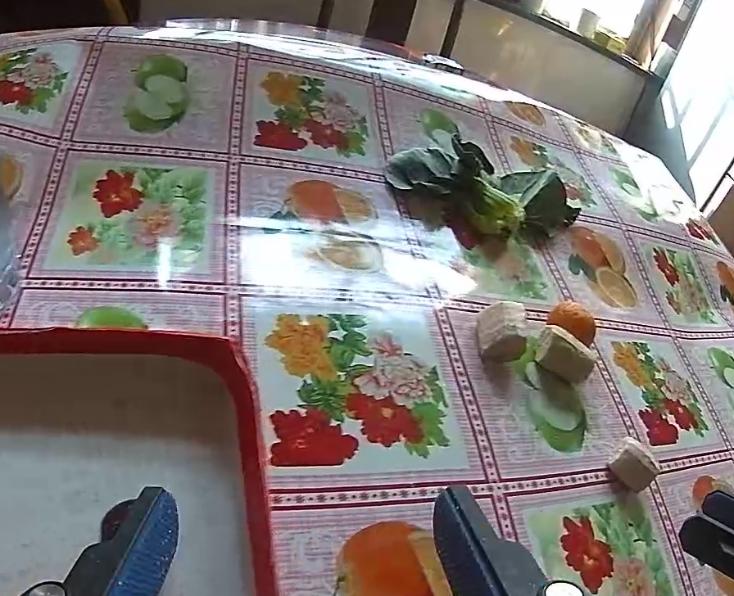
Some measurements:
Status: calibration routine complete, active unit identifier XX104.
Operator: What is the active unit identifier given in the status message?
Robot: The active unit identifier is XX104.
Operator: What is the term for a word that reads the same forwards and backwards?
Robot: Such a word is called a palindrome.
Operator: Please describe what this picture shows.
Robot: The picture shows a table covered with a glossy cloth printed with fruit and flowers, on which lie a leafy green vegetable, a small round orange item, several pale chunks and a red-rimmed board or tray, with dark gripper fingers visible at the lower edge.
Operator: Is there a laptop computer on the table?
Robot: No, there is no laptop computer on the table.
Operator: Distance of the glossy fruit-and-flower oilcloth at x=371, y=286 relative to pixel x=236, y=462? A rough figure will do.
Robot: Roughly 0.14 m in a straight line.
